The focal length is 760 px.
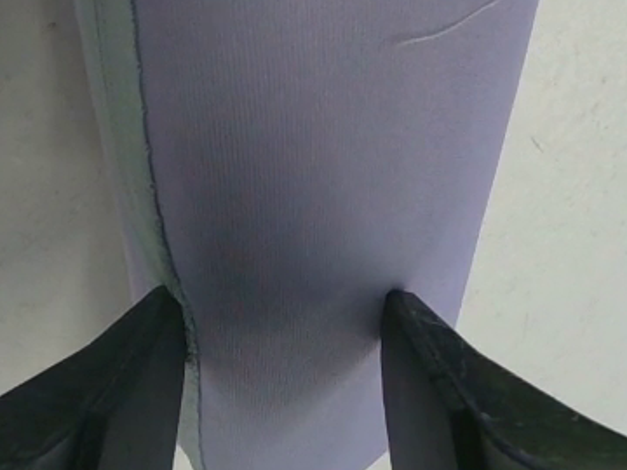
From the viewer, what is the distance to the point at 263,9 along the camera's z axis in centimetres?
10.1

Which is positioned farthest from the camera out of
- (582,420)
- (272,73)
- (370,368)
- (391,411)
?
(370,368)

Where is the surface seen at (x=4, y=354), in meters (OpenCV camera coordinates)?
(-0.074, 0.029, 0.180)

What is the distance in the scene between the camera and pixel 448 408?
0.088 meters

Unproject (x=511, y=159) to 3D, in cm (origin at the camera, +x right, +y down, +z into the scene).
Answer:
(6.2, -2.4, 23.7)

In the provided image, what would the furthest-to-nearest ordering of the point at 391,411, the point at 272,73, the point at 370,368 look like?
1. the point at 370,368
2. the point at 391,411
3. the point at 272,73

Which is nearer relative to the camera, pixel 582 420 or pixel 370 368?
pixel 582 420

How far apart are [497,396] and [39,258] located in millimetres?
112

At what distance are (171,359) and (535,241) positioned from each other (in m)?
0.183

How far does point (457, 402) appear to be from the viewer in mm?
89

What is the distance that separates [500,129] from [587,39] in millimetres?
97

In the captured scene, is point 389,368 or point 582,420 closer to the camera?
point 582,420

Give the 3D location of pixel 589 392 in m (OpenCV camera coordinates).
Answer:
(0.154, 0.088, 0.428)

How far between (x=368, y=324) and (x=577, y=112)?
0.131 meters

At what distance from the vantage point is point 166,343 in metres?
0.126

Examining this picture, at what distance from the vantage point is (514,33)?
125 millimetres

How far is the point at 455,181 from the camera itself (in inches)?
5.39

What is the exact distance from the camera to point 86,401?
8.9 centimetres

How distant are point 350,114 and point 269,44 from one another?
18mm

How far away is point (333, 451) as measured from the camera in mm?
167

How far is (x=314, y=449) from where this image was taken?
16.3 cm

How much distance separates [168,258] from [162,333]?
0.040ft

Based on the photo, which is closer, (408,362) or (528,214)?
(408,362)
